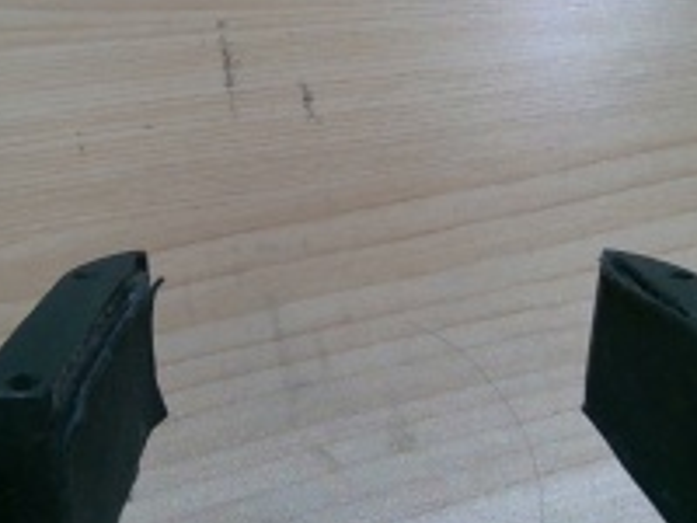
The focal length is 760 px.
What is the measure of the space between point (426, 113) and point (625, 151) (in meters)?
0.054

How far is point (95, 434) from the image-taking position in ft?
0.257

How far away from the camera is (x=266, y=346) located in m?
0.171

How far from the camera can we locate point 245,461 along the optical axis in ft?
0.509

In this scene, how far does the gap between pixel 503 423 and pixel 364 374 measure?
3.1 cm

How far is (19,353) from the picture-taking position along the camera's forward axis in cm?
7.5

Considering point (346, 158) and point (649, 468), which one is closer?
point (649, 468)

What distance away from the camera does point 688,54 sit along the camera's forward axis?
9.09 inches

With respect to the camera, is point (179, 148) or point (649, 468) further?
point (179, 148)

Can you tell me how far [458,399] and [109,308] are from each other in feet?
0.320

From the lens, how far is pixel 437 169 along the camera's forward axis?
7.96 inches

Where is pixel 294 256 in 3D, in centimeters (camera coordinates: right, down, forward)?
(-1.3, -0.1, 18.5)

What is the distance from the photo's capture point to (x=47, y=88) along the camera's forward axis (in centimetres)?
21.3

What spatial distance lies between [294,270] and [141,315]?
8.5 centimetres

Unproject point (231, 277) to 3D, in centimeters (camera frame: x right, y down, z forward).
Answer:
(-2.8, 0.4, 18.0)

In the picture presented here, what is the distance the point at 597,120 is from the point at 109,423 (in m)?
0.172

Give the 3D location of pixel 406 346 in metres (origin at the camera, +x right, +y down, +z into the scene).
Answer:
(0.013, 0.019, 0.172)

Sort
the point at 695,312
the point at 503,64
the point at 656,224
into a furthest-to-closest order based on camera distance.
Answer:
1. the point at 503,64
2. the point at 656,224
3. the point at 695,312

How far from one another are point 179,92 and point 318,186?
0.174 feet

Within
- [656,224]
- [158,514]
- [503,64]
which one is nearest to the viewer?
[158,514]

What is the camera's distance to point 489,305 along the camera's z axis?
179mm

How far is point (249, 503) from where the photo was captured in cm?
15.0
